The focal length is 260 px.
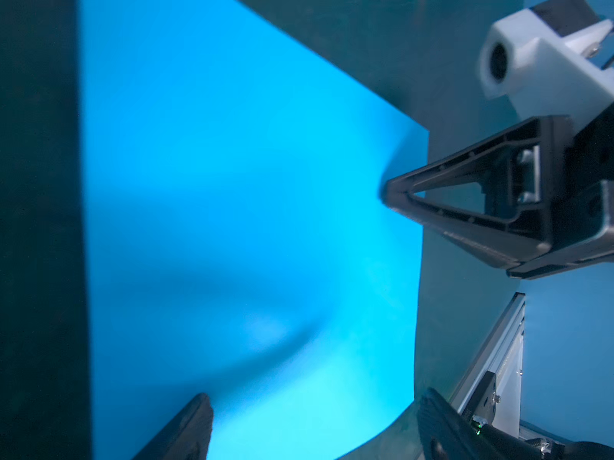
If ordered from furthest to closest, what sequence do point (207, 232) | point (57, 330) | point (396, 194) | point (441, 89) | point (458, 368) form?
point (458, 368), point (441, 89), point (396, 194), point (207, 232), point (57, 330)

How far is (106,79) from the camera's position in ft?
0.234

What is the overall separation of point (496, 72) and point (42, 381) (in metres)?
0.247

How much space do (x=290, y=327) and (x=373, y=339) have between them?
6.5 centimetres

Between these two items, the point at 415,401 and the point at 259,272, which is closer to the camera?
the point at 259,272

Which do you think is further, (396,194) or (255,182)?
(396,194)

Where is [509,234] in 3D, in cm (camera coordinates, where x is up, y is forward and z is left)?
(-0.2, 11.8, -9.5)

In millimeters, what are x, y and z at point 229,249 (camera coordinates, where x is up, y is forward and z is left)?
(-7, 94, 28)

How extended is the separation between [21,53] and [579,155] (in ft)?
0.651

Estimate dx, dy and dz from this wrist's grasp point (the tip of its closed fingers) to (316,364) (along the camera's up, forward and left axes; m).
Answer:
(-0.008, 0.033, -0.002)

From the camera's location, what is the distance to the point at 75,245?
68 millimetres

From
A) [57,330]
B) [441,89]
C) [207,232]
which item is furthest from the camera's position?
[441,89]

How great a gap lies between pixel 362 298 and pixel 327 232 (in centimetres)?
4.6

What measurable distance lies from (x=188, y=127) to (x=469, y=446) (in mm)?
116

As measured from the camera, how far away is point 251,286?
10.1 cm

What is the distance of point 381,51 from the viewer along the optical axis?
142mm

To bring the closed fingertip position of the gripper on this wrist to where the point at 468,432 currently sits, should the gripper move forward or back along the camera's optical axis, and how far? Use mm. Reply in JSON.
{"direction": "back", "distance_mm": 26}

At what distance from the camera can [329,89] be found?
0.119 metres

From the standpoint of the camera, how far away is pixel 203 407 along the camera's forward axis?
8.2 cm

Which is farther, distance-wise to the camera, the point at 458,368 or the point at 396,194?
the point at 458,368

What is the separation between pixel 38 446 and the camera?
0.065 metres

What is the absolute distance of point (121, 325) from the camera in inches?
2.96

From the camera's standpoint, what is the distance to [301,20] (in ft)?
0.355

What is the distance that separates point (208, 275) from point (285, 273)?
0.032 metres

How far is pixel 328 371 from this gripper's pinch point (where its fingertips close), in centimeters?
4.2

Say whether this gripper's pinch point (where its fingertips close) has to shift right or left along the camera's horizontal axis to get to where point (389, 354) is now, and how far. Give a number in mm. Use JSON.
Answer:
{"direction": "right", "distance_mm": 52}

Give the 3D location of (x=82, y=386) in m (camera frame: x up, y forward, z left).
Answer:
(-0.040, 0.070, 0.061)
